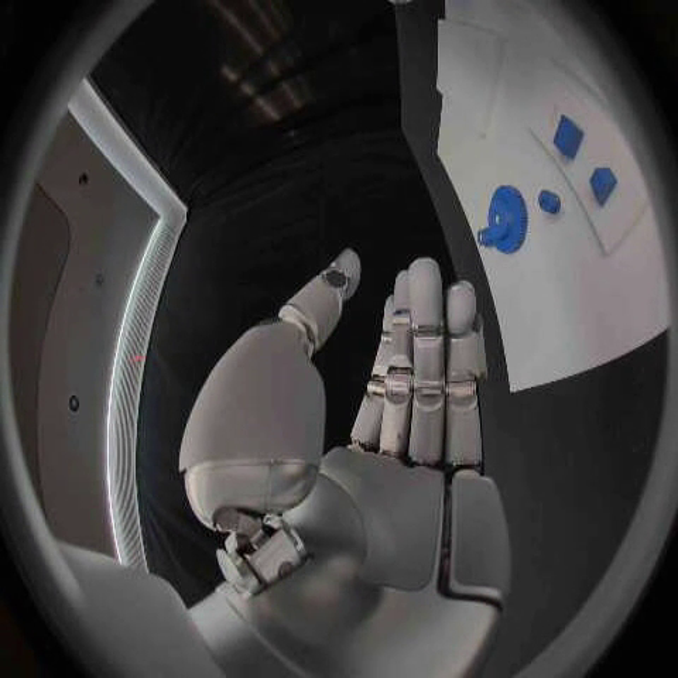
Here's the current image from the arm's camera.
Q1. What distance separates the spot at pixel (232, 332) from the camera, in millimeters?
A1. 885

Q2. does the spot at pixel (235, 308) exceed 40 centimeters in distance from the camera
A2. yep

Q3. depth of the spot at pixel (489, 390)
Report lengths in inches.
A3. 10.2

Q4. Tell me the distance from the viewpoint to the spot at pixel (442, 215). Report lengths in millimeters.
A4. 385

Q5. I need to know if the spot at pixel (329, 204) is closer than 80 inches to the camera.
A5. yep

